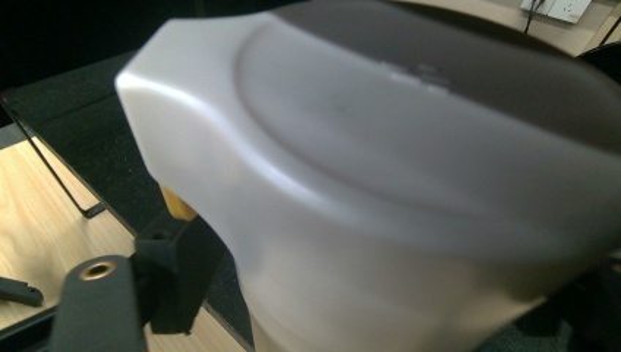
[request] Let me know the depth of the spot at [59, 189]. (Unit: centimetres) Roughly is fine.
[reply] 40
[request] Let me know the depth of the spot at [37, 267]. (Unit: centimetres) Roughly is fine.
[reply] 33
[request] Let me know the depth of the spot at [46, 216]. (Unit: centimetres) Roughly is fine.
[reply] 37
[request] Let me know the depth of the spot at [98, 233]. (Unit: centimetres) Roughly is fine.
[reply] 36
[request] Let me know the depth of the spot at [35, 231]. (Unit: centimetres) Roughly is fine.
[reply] 36
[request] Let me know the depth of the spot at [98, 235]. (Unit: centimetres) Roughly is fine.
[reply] 36
